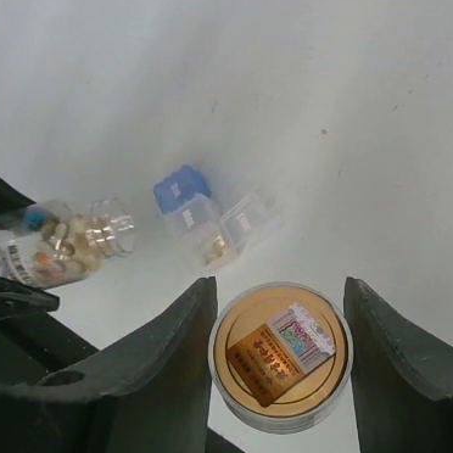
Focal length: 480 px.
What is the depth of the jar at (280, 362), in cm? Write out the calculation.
Actual span ~ 4.1 cm
Endpoints: (280, 283), (280, 432)
Span in the image = 432 - 283 = 149 px
Depth = focal length * actual span / span in the image = 480 * 4.1 / 149 = 13.2 cm
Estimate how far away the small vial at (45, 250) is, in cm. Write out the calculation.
Actual span ~ 4.9 cm
Endpoints: (33, 204), (55, 287)
Span in the image = sqrt((55 - 33)**2 + (287 - 204)**2) = 86 px
Depth = focal length * actual span / span in the image = 480 * 4.9 / 86 = 27.3 cm
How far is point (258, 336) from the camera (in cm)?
13.1
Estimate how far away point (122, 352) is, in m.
0.088
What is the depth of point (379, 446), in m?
0.098
